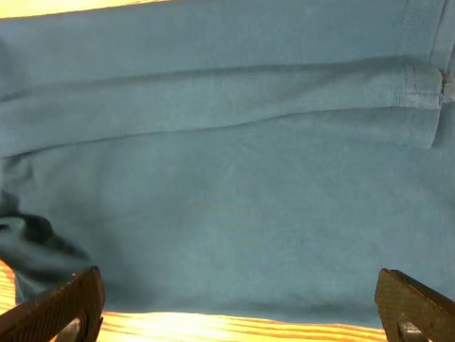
the cloth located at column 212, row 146 lateral offset from jaws: 3.3cm to the left
the cloth z-depth: 29.2cm
